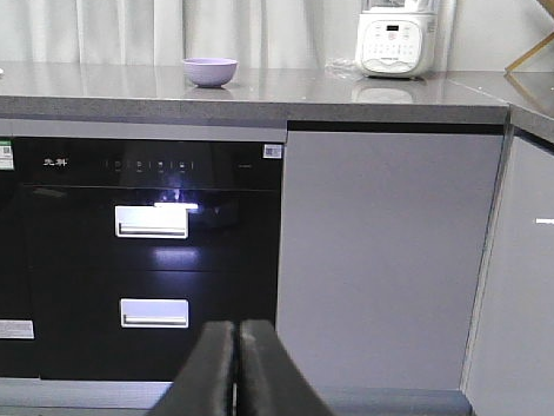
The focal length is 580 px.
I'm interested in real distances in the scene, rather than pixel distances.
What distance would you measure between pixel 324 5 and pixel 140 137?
0.838m

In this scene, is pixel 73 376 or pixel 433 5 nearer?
pixel 73 376

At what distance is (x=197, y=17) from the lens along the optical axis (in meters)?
1.776

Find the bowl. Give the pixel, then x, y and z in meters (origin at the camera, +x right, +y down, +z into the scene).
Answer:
[211,70], at (-0.149, -0.310, 1.319)

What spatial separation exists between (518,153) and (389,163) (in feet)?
0.810

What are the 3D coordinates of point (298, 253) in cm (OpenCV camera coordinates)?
(4.8, 10.6, 134.6)

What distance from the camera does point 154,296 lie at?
1373mm

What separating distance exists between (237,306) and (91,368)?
406mm

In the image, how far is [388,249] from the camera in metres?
1.346

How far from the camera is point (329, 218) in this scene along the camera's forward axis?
1316mm

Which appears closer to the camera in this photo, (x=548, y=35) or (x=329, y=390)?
(x=329, y=390)

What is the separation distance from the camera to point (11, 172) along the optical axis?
4.109ft

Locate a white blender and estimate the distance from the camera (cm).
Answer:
[399,25], 152.7 cm

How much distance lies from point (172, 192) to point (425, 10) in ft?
2.644

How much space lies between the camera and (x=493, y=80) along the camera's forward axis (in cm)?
161.1

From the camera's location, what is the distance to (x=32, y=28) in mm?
1762

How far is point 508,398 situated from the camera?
1220 millimetres

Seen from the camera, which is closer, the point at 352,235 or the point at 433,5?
the point at 352,235

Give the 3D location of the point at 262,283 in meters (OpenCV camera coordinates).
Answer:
(-0.033, 0.178, 1.373)
